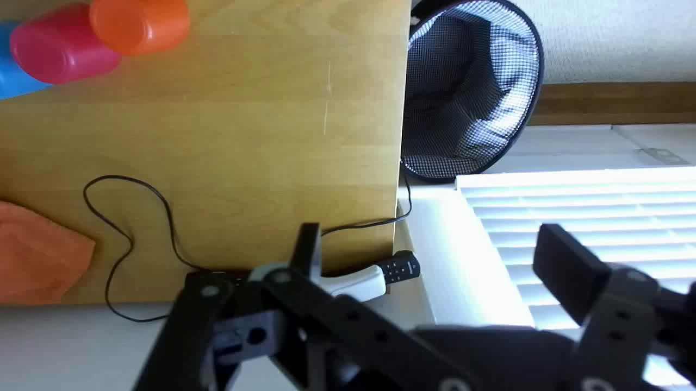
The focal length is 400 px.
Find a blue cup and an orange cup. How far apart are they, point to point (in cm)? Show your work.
Blue cup: pixel (17, 70), depth: about 40.3 cm
Orange cup: pixel (139, 25), depth: about 36.7 cm
Offset in the image plane: about 14.6 cm
Depth offset = 40.3 - 36.7 = 3.6 cm
Straight-line distance = sqrt(offset in the image plane^2 + depth offset^2) = sqrt(14.6^2 + 3.6^2) = 15.0 cm
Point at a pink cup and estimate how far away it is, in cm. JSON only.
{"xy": [62, 46], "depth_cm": 37.6}
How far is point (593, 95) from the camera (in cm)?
128.0
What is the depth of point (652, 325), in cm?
8.9
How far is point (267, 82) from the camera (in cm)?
48.6
